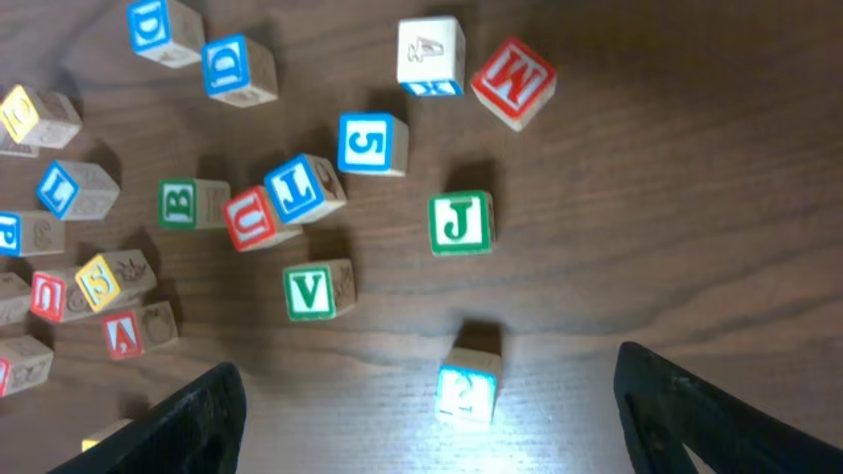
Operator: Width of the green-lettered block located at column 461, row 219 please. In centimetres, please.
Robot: Close to 3.2cm.
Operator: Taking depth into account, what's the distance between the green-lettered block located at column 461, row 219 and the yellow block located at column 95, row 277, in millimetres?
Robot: roughly 249mm
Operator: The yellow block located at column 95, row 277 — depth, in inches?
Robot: Maybe 11.1in.
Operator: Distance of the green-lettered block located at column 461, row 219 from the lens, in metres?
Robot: Its depth is about 0.213m.
